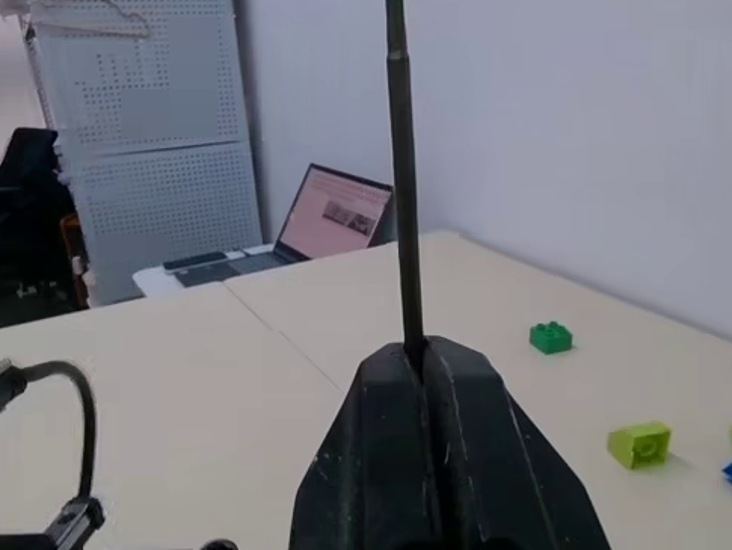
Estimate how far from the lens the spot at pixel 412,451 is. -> About 2.6 inches.
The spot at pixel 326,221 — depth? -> About 53.1 inches.
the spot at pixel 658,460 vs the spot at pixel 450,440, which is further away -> The spot at pixel 658,460.
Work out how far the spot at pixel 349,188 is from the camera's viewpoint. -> About 51.4 inches.
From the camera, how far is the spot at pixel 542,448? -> About 2.7 inches.
